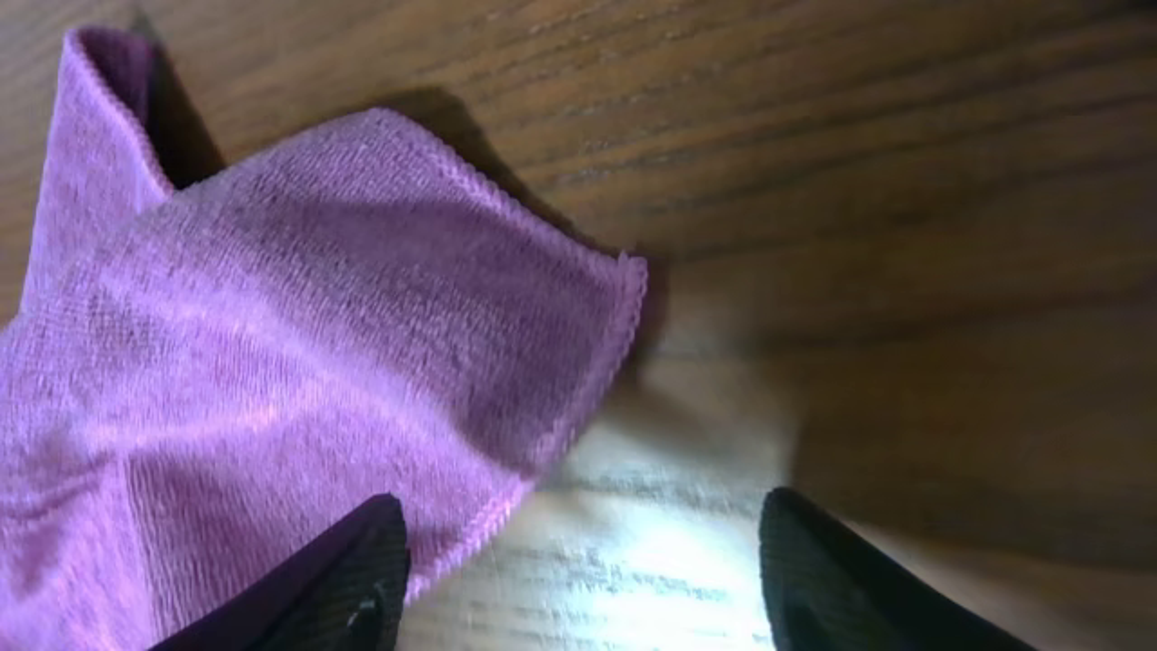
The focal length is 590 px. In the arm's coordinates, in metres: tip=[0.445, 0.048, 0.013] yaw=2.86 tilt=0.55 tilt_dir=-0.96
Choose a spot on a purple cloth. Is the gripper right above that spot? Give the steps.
Purple cloth: pixel (315, 333)
Spot straight below the gripper: (623, 491)
Gap right in the image ~ -0.053 m
Gap up in the image ~ 0.031 m
Image right, in the arm's axes = (cos(yaw), sin(yaw)) = (cos(2.86), sin(2.86)) = (-0.961, 0.278)
Image up, in the arm's axes = (-sin(yaw), cos(yaw)) = (-0.278, -0.961)
Move = gap right * image right + gap up * image up = -0.053 * (-0.961, 0.278) + 0.031 * (-0.278, -0.961) = (0.042, -0.045) m
Target = tip + move = (0.445, 0.048) + (0.042, -0.045) = (0.487, 0.003) m
Distance to move = sqrt(0.042**2 + (-0.045)**2) = 0.062 m
Lined up (within 0.02 m)? 0.062 >= 0.02, so no
